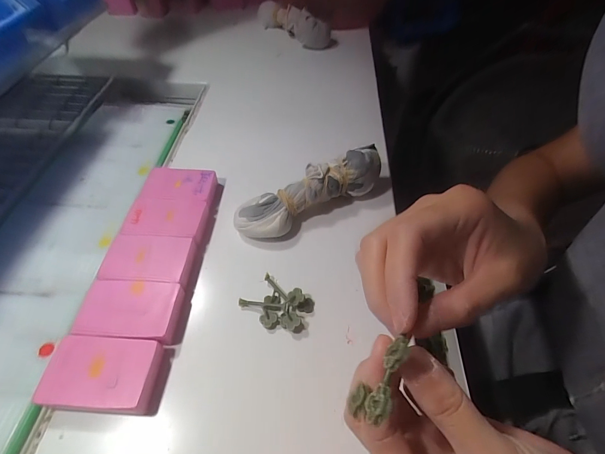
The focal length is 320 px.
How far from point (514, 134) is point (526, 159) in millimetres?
719

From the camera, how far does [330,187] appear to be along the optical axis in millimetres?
313

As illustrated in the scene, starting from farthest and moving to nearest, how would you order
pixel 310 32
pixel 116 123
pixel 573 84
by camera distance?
pixel 573 84 → pixel 310 32 → pixel 116 123

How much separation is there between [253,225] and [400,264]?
0.179m

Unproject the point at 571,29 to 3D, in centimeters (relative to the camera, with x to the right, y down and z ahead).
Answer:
(64.9, -47.6, 77.7)

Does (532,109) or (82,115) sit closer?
(82,115)

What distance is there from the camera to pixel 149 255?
27.8 cm

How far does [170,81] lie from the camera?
49.4 cm

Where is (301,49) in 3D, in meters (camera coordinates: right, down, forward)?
(-0.002, -0.292, 0.530)

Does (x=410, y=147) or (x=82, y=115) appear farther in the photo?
(x=410, y=147)

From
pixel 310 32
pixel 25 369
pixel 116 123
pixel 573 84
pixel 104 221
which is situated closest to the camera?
pixel 25 369

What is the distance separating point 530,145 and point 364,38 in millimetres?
641

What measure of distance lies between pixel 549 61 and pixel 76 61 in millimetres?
1043

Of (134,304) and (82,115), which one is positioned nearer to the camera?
(134,304)

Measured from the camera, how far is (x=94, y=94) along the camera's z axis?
0.462 metres

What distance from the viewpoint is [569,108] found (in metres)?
0.838

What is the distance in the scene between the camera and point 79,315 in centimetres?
24.3

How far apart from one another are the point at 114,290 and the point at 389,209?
26.3 centimetres

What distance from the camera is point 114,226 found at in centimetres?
30.3

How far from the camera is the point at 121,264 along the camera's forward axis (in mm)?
271

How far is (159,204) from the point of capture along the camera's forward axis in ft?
1.032

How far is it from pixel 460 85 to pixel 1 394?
3.287 ft

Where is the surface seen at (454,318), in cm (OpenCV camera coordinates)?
(6.9, 4.1, 14.5)
